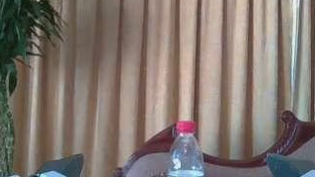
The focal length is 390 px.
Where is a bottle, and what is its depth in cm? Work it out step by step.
Position in the image: (185, 158)
Edge pixels: (171, 157), (202, 157)
Size in the image = 202 - 171 = 31 px
Physical size ≈ 5.5 cm
Depth = focal length · physical size / size in the image = 390 · 5.5 / 31 = 69.2 cm
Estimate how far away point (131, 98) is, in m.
2.66
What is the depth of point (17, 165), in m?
2.70
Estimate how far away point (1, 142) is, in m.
2.06
